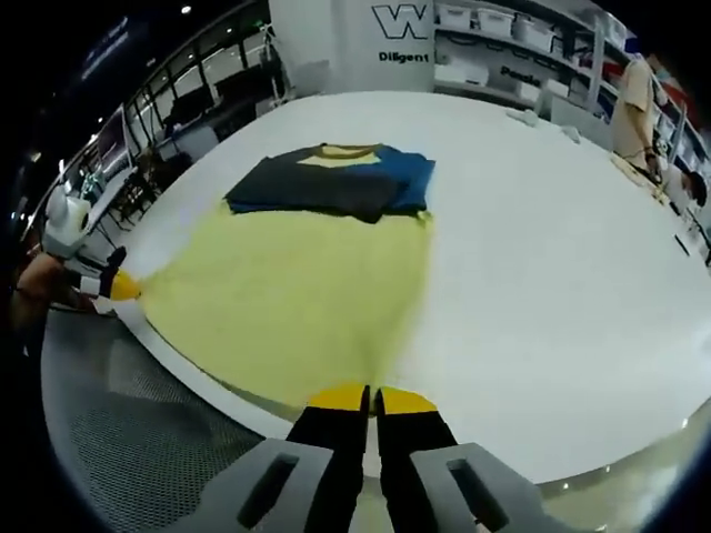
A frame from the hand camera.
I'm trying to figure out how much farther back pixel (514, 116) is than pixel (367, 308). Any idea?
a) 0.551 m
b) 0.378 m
b) 0.378 m

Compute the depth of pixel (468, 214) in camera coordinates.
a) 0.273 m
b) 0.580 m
a) 0.273 m

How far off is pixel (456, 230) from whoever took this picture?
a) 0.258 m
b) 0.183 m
a) 0.258 m

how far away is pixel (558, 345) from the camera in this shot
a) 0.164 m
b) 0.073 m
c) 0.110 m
a) 0.164 m

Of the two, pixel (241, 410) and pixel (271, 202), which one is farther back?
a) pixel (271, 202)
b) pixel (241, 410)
a) pixel (271, 202)

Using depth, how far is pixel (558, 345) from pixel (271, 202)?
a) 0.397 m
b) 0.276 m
a) 0.397 m

